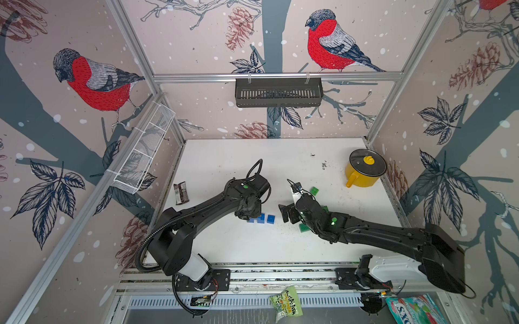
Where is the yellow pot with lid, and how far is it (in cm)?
(365, 167), 94.5 cm
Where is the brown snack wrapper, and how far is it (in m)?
(180, 192), 0.982 m
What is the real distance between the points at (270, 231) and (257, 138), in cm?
60.3
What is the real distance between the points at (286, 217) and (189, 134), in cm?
84.5
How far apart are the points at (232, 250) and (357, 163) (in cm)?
70.0
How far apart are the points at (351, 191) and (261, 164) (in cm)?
53.2
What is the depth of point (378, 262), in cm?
61.5
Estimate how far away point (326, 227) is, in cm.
59.9
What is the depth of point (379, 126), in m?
1.16
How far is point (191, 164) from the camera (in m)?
1.12
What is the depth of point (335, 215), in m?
0.61
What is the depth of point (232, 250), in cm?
82.7
